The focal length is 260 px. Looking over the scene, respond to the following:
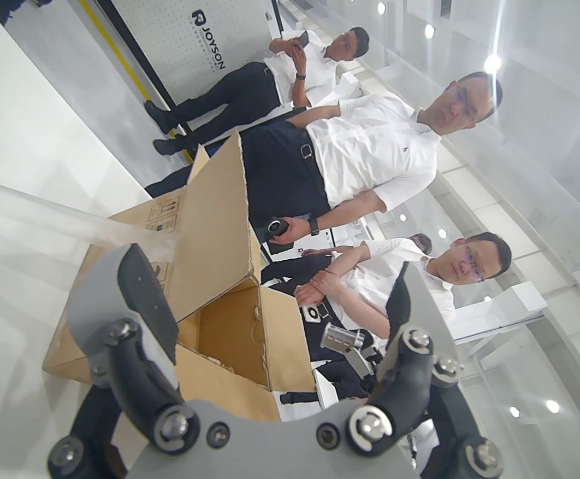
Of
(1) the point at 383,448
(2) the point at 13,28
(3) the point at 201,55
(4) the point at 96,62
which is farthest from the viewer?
(3) the point at 201,55

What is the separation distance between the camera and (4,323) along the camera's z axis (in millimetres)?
228

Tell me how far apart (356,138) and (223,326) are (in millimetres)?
863

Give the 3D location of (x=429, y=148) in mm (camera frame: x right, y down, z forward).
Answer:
(560, -366, 1090)

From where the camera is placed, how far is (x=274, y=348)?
1.711ft

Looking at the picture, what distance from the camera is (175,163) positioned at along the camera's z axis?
2.147 meters

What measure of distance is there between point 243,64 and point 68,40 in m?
1.160

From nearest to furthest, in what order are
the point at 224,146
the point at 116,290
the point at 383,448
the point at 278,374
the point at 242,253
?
the point at 383,448 < the point at 116,290 < the point at 242,253 < the point at 224,146 < the point at 278,374

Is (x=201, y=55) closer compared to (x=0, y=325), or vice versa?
(x=0, y=325)

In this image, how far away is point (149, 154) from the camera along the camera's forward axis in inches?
71.26

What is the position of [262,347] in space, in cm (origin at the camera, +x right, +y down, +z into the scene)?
(-5.3, 21.5, 50.5)

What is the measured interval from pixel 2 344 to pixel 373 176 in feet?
3.694

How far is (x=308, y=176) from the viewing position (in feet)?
3.496

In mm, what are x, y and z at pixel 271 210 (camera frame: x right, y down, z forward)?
(-75, -121, 1086)

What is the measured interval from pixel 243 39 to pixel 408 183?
1.715 metres

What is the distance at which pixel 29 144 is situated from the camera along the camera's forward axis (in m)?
0.316

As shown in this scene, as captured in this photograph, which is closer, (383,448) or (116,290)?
(383,448)

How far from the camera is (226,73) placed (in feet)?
6.785

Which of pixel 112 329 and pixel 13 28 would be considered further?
pixel 13 28

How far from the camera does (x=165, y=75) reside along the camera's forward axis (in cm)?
195.5

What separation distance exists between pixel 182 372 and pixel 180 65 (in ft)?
7.729

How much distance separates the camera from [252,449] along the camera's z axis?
53 millimetres

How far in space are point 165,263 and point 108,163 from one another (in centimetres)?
31.5
